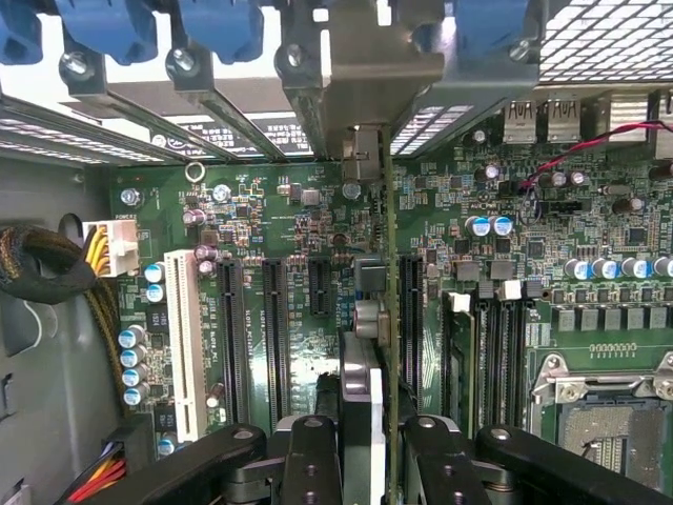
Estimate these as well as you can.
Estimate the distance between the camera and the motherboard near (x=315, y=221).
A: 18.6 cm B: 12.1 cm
A
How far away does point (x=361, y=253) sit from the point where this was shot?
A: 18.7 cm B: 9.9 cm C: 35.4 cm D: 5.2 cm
A
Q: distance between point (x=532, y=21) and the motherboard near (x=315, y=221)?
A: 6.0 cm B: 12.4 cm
B
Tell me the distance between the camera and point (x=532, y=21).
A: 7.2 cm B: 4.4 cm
A
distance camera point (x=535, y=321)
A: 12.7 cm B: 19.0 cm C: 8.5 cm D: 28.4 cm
B
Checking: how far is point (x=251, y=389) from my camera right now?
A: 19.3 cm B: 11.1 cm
A
